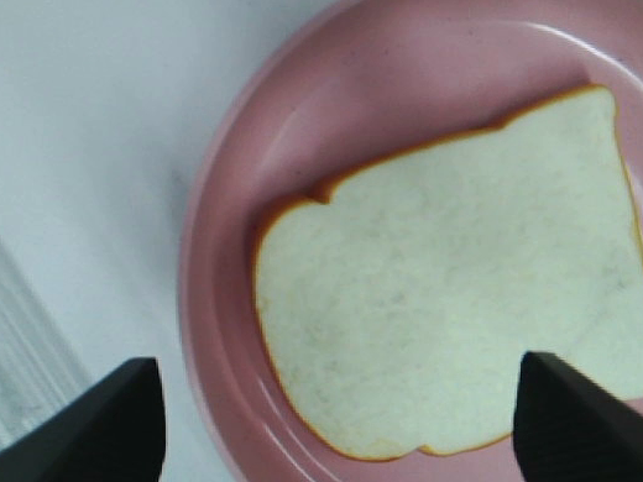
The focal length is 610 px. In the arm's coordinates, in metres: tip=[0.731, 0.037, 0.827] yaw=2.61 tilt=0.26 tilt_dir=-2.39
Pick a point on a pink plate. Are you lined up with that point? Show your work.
Pink plate: pixel (432, 53)
Where the gripper would land: (315, 309)
Offset right in the image ≈ 0.038 m
Offset up in the image ≈ 0.083 m
Image right, in the arm's axes = (cos(yaw), sin(yaw)) = (cos(2.61), sin(2.61)) = (-0.862, 0.507)
Image up, in the arm's axes = (-sin(yaw), cos(yaw)) = (-0.507, -0.862)
Move = offset right × image right + offset up × image up = 0.038 × (-0.862, 0.507) + 0.083 × (-0.507, -0.862) = (-0.075, -0.052) m
Target = tip + move = (0.731, 0.037) + (-0.075, -0.052) = (0.656, -0.015) m
Length of the move = √((-0.075)² + (-0.052)²) = 0.091 m
Lined up (within 0.02 m)? 0.091 ≥ 0.02, so no
